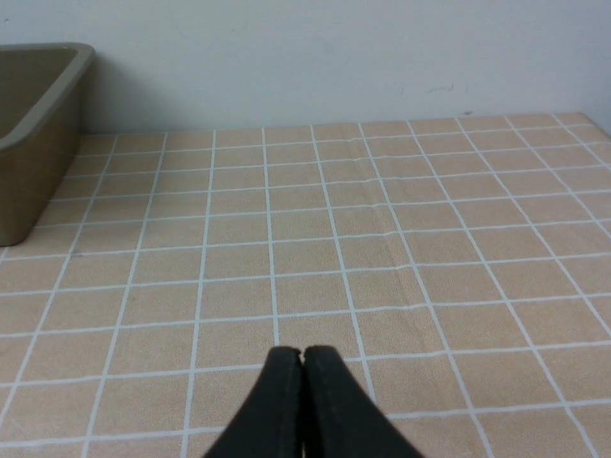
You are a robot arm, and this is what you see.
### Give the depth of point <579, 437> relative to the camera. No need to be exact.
11 in

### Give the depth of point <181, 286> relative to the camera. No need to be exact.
15 in

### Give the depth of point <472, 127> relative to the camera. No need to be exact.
22 in

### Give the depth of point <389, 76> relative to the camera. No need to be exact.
22 in

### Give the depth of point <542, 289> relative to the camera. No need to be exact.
15 in

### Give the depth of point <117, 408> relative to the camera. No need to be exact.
12 in

